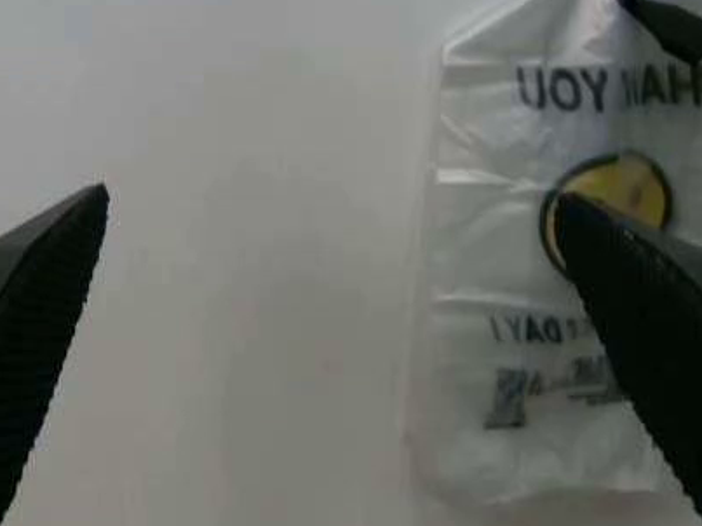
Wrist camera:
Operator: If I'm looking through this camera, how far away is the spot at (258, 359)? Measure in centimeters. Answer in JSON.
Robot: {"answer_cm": 50.4}
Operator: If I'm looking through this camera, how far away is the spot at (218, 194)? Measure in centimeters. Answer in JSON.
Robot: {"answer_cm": 46.3}
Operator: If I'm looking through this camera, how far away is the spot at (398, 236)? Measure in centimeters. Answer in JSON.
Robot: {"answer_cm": 49.2}
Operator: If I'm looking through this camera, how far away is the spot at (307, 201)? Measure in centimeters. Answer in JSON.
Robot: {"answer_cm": 47.5}
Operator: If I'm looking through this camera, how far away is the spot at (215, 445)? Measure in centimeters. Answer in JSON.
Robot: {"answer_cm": 51.9}
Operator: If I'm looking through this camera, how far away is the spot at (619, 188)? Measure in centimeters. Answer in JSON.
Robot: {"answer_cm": 48.0}
